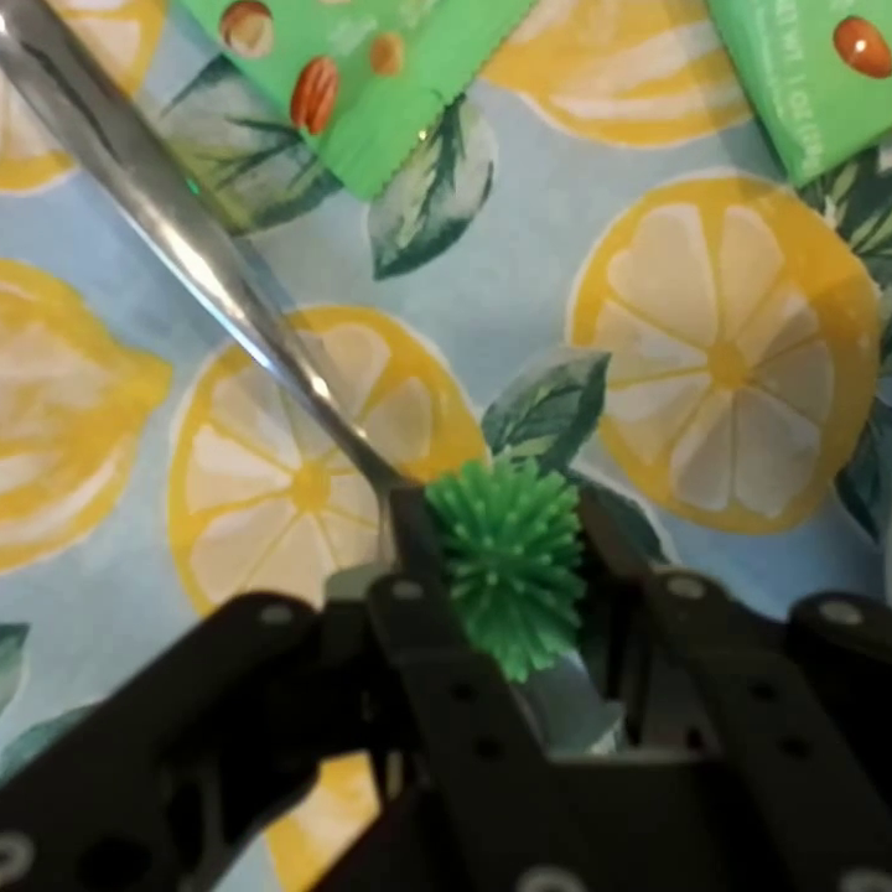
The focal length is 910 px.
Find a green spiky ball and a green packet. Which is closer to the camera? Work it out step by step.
Green spiky ball: at (504, 515), depth ≈ 15.7 cm
Green packet: at (856, 66), depth ≈ 18.4 cm
Depths: 15.7 < 18.4
Closer: green spiky ball
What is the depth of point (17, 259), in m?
0.188
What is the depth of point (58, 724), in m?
0.198
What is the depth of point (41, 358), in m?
0.191
